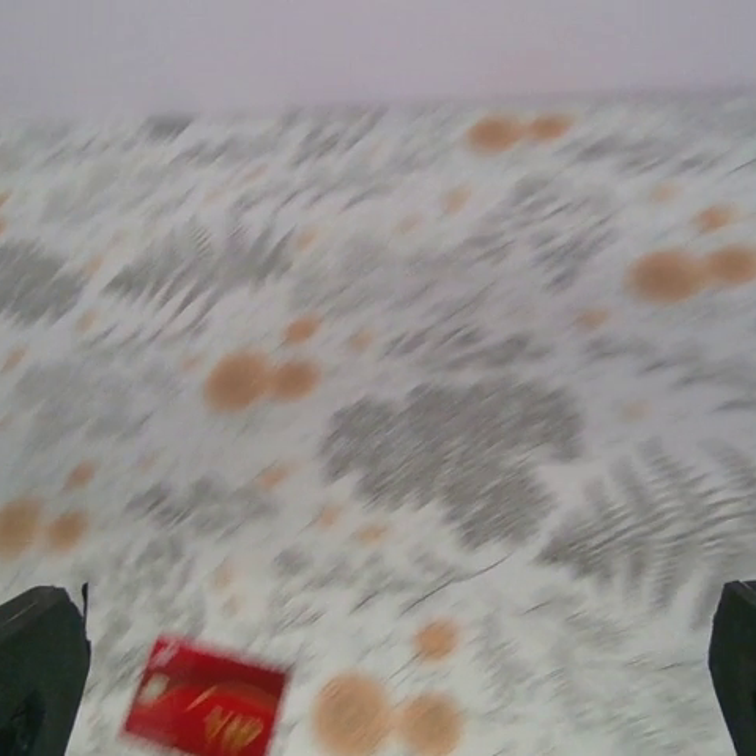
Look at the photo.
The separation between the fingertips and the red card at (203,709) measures 30.5 cm.
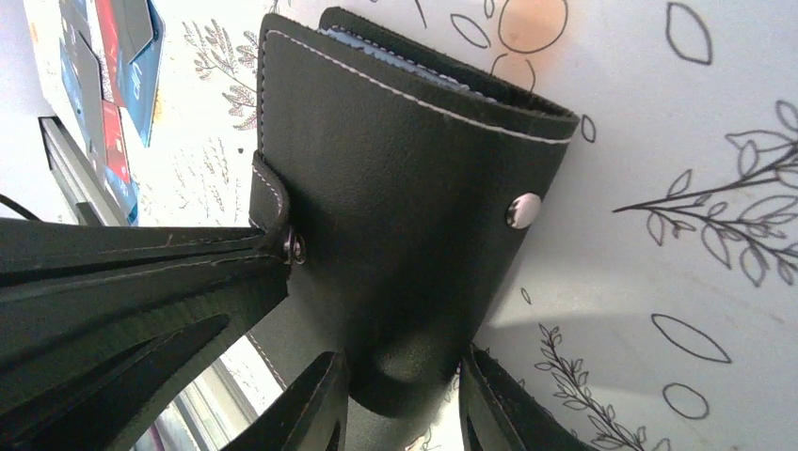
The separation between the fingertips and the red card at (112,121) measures 29.5 cm.
